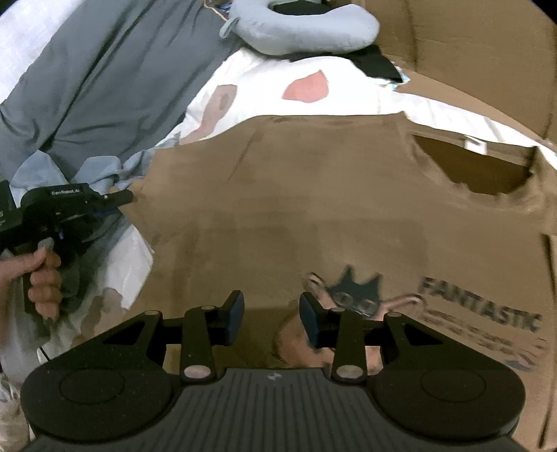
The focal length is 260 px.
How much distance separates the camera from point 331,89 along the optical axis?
336 millimetres

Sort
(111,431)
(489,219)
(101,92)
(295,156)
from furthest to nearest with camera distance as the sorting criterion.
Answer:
(101,92), (295,156), (489,219), (111,431)

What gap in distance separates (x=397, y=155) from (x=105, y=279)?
0.425m

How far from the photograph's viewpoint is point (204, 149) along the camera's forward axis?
36.7 cm

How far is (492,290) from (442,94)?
38.4 cm

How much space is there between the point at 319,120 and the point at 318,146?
54mm

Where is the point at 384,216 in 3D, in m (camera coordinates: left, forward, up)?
(-0.099, 0.224, 0.018)

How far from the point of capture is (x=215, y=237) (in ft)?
0.915

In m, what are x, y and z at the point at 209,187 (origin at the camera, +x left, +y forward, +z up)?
(0.085, 0.326, 0.063)

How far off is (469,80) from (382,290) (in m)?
0.434

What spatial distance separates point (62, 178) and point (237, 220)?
385 millimetres

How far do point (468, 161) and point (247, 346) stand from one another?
11.53 inches

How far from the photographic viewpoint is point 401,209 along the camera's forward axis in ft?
0.725

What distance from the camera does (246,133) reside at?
0.341 metres

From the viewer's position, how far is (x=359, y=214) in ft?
0.770

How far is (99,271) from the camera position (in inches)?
13.50

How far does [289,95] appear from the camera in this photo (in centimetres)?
35.1

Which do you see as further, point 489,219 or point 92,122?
point 92,122

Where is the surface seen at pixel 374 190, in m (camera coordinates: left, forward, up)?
(-0.098, 0.242, 0.046)

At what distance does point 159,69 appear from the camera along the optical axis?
413mm

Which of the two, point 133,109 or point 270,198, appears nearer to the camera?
point 270,198

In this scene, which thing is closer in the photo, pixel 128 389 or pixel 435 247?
pixel 128 389

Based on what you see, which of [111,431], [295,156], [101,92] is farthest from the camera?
[101,92]
